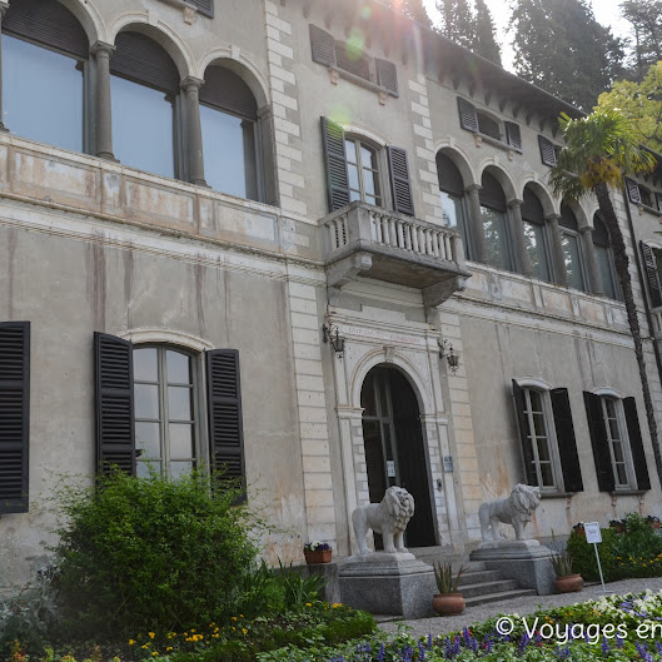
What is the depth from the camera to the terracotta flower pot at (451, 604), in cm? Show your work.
Edge pixels: (432, 604), (465, 604)
Real size parallel to the image plane ≈ 40.5 cm
Size in the image = 465 - 432 = 33 px
Focal length ≈ 810 px
Distance = focal length × real size / size in the image = 810 × 40.5 / 33 = 994.1 cm
